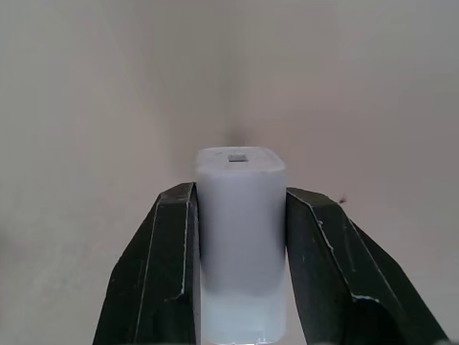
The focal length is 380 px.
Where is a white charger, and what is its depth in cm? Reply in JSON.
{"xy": [240, 239], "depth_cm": 9.0}
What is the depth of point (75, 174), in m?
0.156
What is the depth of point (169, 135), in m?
0.147
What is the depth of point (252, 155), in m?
0.100
